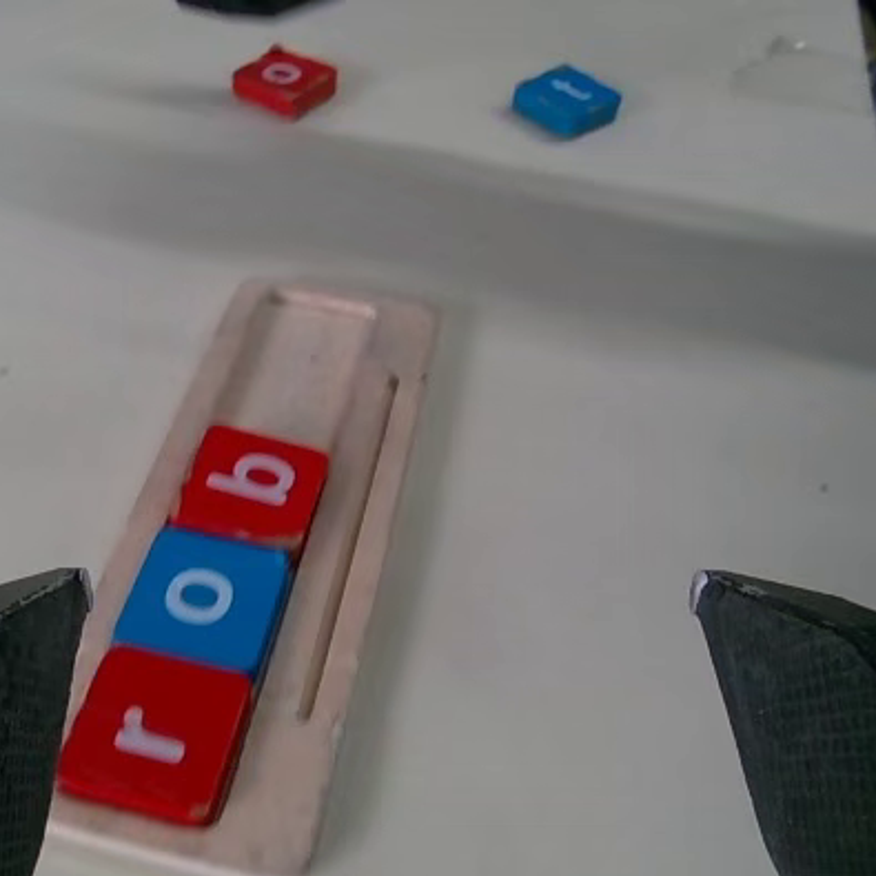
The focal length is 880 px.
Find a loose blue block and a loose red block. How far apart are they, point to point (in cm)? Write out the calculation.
Loose blue block: at (566, 103), depth ≈ 31.9 cm
Loose red block: at (282, 80), depth ≈ 31.3 cm
Gap across the image ≈ 10.4 cm
Depth gap = 31.9 − 31.3 = 0.6 cm
Total distance = √(gap across the image² + depth gap²) = √(10.4² + 0.6²) = 10.4 cm
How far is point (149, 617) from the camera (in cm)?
18.0
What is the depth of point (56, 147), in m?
0.29
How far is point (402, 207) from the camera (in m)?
0.28
